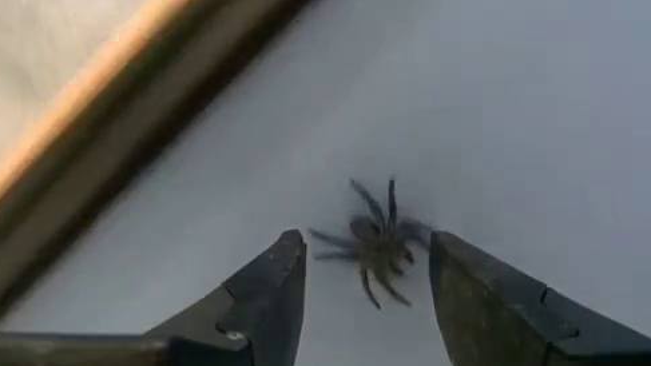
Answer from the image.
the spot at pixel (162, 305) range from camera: 5.2 inches
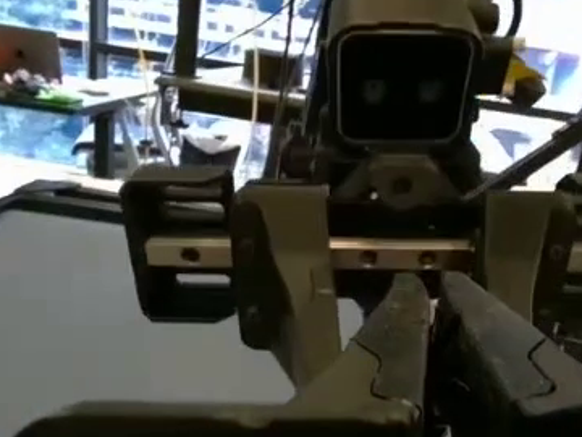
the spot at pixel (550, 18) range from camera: 118.0 inches
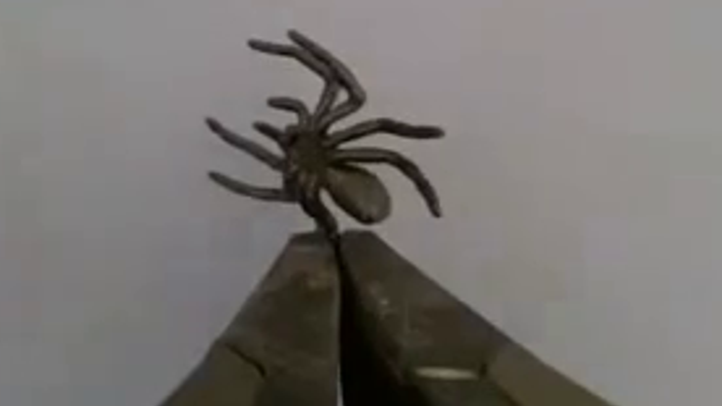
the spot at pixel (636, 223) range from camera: 5.6 inches
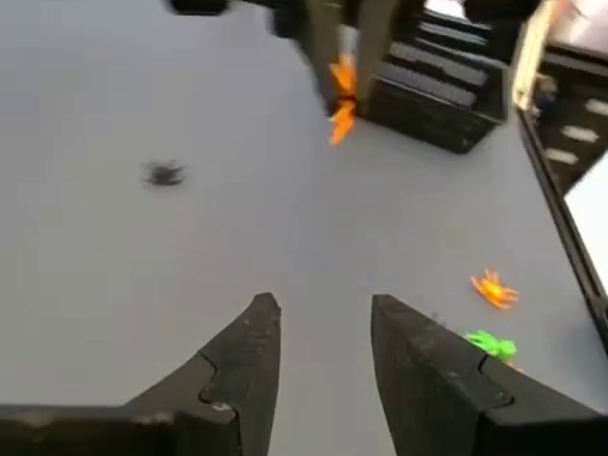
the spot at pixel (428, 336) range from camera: 3.2 inches
